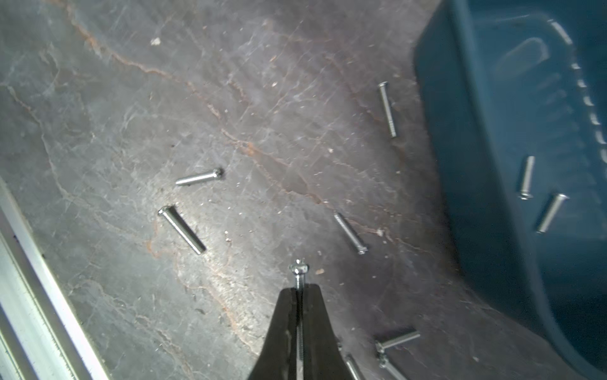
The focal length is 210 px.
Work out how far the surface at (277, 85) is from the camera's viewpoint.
Approximately 18.2 centimeters.

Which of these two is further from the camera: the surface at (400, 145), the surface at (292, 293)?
That's the surface at (400, 145).

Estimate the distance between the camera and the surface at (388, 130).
Its depth is about 18.0 centimeters.

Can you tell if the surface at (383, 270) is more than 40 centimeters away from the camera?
No.

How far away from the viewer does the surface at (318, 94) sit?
Close to 18.2 centimeters.

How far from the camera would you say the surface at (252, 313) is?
I'd estimate 15.9 centimeters.

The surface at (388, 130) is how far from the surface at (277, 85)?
About 10.1 centimeters, straight-line.

